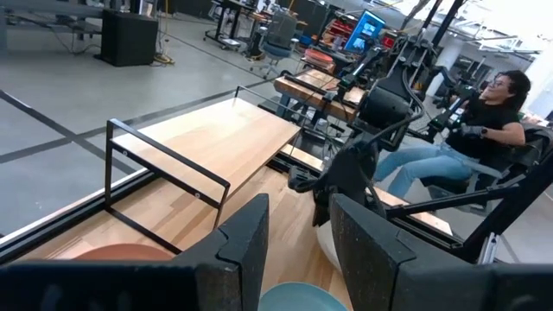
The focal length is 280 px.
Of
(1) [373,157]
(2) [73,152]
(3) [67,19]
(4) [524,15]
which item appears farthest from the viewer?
(4) [524,15]

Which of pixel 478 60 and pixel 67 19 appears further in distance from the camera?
pixel 478 60

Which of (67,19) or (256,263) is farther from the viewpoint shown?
(67,19)

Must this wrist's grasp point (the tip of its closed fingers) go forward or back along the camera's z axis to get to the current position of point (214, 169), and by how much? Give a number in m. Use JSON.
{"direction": "forward", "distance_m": 0.330}

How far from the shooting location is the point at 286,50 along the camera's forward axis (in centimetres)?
437.6

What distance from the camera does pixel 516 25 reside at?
12.057 feet

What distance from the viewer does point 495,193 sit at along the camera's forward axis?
64.8cm

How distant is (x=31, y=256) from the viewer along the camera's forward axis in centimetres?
37.7

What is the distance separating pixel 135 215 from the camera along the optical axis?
1.629ft

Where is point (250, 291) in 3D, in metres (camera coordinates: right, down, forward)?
(-0.007, 0.032, 0.066)

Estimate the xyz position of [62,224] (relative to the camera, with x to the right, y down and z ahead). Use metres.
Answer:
(-0.326, 0.100, 0.418)

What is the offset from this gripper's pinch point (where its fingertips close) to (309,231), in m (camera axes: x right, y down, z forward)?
(0.060, 0.146, 0.513)

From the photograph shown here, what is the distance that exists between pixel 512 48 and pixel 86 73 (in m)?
5.308

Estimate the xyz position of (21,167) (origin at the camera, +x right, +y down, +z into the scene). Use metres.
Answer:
(-1.471, 0.053, 1.584)

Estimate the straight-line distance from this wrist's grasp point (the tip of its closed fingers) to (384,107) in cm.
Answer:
35.8

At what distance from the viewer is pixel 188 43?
519.7 centimetres

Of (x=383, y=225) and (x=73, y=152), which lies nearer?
(x=383, y=225)

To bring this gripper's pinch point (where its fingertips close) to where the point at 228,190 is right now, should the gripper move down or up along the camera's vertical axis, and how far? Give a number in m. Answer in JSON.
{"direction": "down", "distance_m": 0.024}

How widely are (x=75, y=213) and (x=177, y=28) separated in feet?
19.198

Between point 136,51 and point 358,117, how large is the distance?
12.398 feet

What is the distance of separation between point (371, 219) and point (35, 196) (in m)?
1.895

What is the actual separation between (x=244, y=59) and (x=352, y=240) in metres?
5.511

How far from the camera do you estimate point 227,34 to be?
5490 millimetres

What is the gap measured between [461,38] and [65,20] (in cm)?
519.9

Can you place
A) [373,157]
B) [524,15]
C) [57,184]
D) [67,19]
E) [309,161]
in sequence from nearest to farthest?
[373,157] → [309,161] → [57,184] → [67,19] → [524,15]

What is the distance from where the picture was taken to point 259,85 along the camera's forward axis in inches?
168.99

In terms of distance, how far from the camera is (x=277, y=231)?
0.588 metres
